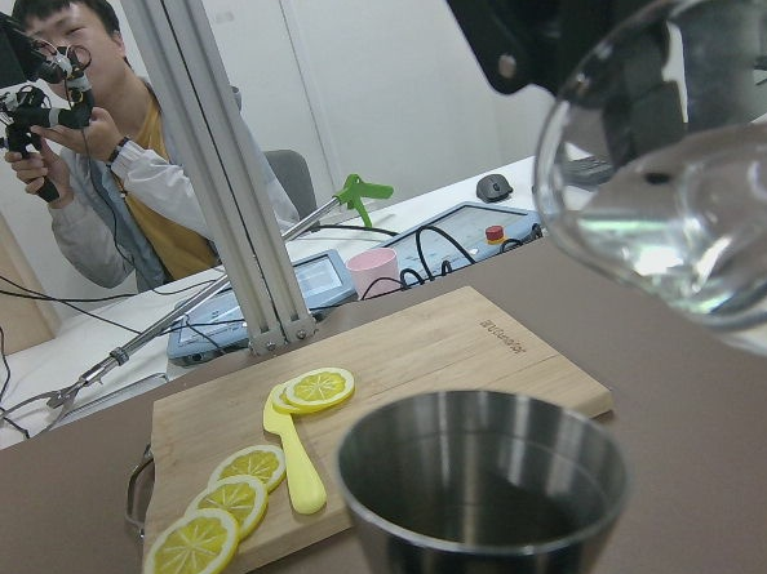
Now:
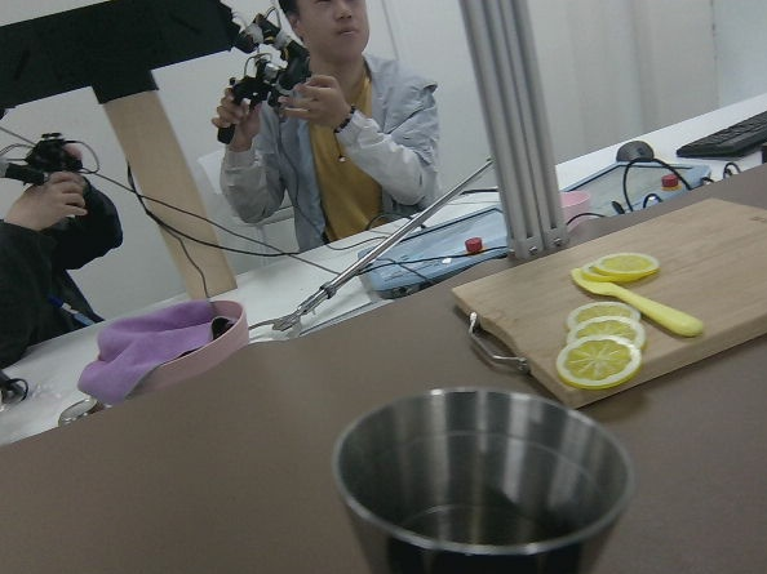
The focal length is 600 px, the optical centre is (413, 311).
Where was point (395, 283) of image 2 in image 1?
[189, 349]
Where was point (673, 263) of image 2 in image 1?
[371, 386]
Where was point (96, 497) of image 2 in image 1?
out of view
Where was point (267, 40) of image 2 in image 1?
[75, 71]
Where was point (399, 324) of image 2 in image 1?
[92, 443]
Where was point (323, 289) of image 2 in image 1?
[112, 355]
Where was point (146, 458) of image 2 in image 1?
out of view
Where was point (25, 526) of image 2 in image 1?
out of view
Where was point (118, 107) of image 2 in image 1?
out of view
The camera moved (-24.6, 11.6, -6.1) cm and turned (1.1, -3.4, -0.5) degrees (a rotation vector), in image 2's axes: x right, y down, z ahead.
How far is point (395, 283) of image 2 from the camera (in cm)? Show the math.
Match in image 1: (189, 349)
Lens distortion: small
Corrected for the turn = (189, 349) rotated by (-1.1, 3.4, 0.5) degrees = (228, 358)
Shift in x = 228 - 395 = -167 px
Pixels from centre = 228 - 413 = -185 px
Depth = (focal length · move right - pixels from centre · move ahead) / shift = (600 · (-24.6) - (-185) · (-6.1)) / (-167) = (-14760 - 1128.5) / (-167) = -15888.5 / (-167) = 95.1 cm
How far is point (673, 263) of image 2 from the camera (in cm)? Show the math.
Match in image 1: (371, 386)
Lens distortion: small
Corrected for the turn = (371, 386) rotated by (-1.1, 3.4, 0.5) degrees = (406, 397)
Shift in x = 406 - 673 = -267 px
Pixels from centre = 406 - 413 = -7 px
Depth = (focal length · move right - pixels from centre · move ahead) / shift = (600 · (-24.6) - (-7) · (-6.1)) / (-267) = (-14760 - 42.7) / (-267) = -14802.7 / (-267) = 55.4 cm
